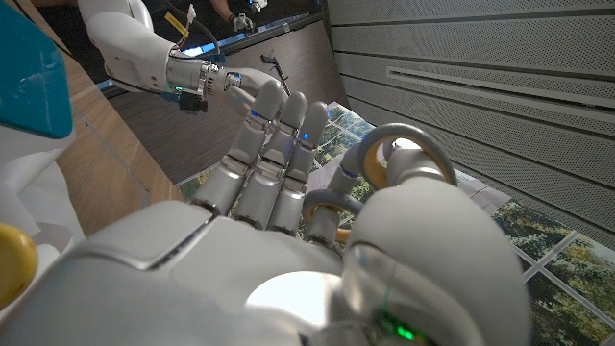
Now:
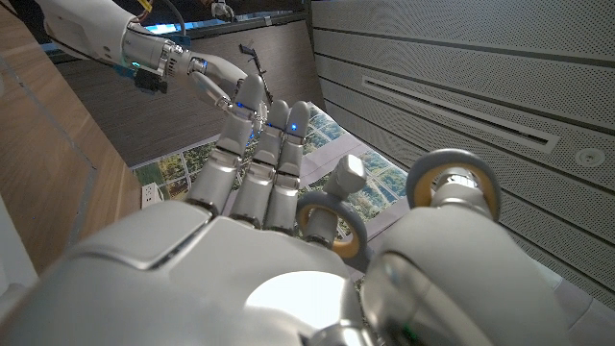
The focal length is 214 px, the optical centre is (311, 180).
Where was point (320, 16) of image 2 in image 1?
[337, 13]
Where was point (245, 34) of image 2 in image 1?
[265, 44]
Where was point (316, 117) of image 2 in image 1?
[343, 117]
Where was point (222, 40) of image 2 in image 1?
[245, 54]
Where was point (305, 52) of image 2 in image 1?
[324, 52]
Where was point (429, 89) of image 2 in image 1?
[463, 71]
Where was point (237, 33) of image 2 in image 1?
[258, 44]
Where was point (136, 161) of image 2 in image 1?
[180, 178]
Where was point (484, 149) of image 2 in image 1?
[538, 128]
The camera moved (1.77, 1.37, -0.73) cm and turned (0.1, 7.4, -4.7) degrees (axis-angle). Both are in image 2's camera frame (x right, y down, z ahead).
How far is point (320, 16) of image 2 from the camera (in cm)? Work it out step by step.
Match in image 1: (337, 13)
Lens distortion: small, but non-square pixels can throw off triangulation
Estimated depth ≈ 190.8 cm
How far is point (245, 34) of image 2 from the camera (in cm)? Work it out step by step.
Match in image 1: (265, 44)
Lens distortion: small, but non-square pixels can throw off triangulation
Estimated depth ≈ 178.5 cm
